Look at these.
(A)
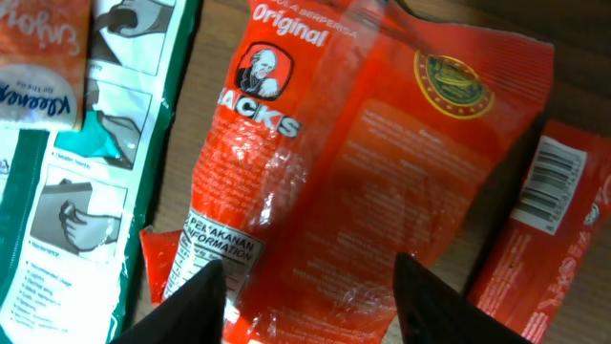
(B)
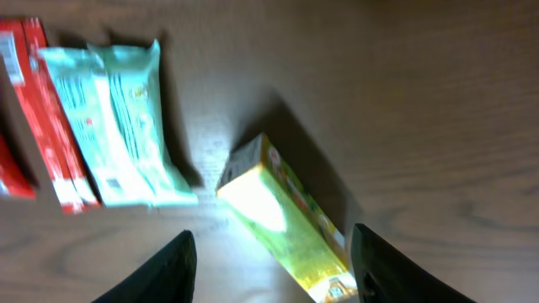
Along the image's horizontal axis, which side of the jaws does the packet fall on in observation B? Left.
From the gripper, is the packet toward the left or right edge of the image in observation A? Right.
